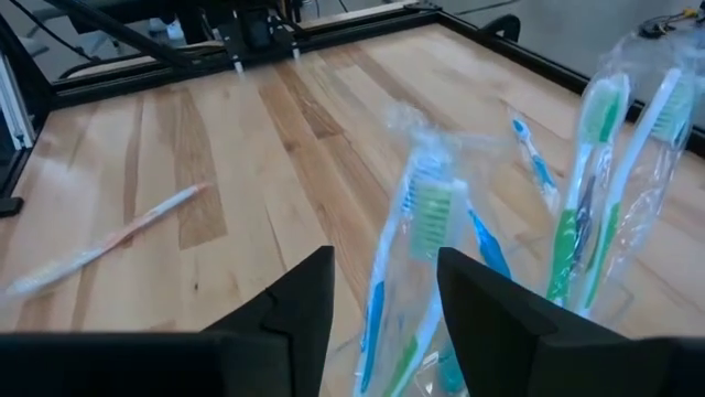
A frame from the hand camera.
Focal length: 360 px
Prompt: relative position of the plastic-wrapped toothbrush seen at x=47, y=275 wrt fingertips in gripper coords
I need it in millimetres. Reply in plain English.
Response: Looks like 292 millimeters to the left, 124 millimeters down and 185 millimeters forward.

